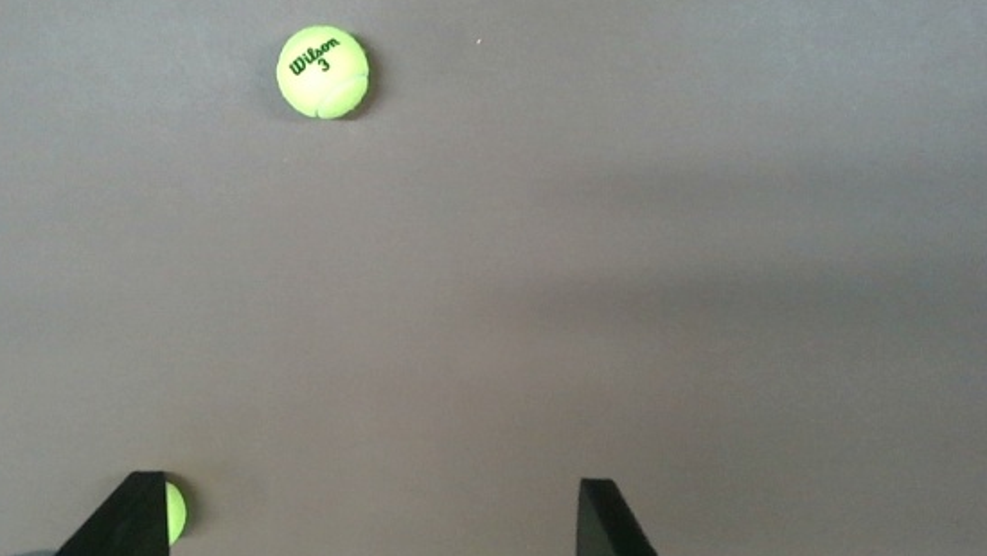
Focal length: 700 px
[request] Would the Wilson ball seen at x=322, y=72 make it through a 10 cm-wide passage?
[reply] yes
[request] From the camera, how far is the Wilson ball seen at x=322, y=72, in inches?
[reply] The camera is 19.8 in from the Wilson ball seen at x=322, y=72.
